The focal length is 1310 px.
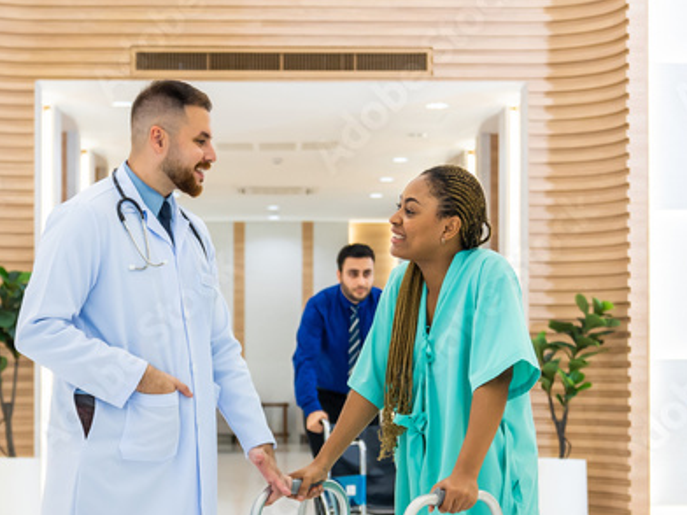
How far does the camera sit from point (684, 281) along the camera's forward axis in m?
8.77

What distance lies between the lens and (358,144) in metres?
11.2

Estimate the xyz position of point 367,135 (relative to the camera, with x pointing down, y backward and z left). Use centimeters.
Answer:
(-99, -1082, -19)

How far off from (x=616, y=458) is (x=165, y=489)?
6.28m

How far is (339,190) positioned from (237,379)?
11.4 m

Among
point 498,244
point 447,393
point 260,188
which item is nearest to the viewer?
point 447,393

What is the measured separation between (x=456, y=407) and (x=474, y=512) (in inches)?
9.4

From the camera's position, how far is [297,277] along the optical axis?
17982 millimetres

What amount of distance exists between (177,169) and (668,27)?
647 cm

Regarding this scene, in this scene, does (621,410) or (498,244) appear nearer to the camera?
(621,410)

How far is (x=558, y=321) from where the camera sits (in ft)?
28.0

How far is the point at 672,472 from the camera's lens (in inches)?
343

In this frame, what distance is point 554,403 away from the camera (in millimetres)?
8929

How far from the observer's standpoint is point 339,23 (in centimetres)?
895

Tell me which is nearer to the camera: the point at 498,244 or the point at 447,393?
the point at 447,393

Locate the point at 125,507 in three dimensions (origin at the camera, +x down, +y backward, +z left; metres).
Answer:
(0.56, -2.87, 0.49)

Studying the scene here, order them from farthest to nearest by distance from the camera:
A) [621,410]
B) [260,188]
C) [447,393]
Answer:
[260,188], [621,410], [447,393]

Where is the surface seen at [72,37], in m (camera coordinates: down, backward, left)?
(-1.48, -8.90, 1.83)

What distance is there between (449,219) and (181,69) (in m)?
6.11

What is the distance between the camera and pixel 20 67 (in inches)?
350

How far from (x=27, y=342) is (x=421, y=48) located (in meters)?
6.42

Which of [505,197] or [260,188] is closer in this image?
[505,197]

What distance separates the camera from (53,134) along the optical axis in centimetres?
957
